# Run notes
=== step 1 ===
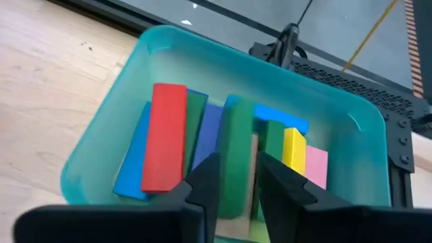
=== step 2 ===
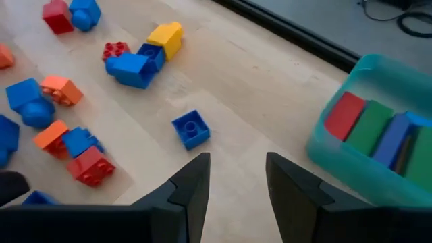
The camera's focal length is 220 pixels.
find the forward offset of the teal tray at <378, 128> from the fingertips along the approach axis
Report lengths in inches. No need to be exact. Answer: 4 inches
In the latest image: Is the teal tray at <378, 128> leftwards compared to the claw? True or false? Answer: False
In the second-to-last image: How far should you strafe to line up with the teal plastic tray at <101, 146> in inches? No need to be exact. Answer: 3 inches to the left
